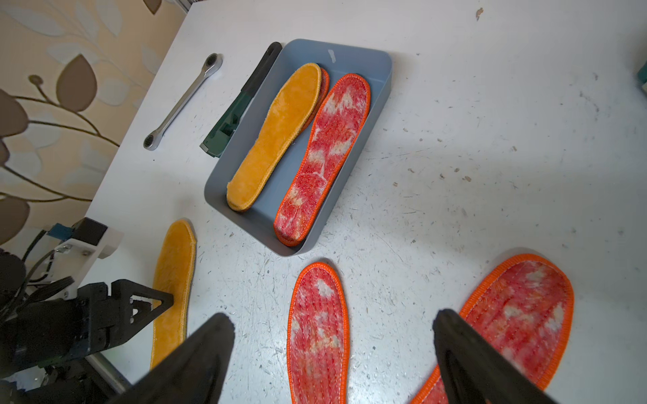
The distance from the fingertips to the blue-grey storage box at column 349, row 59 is 33.3 centimetres.
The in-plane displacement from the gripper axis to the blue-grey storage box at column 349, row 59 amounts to 2.7 centimetres to the right and 10.8 centimetres up.
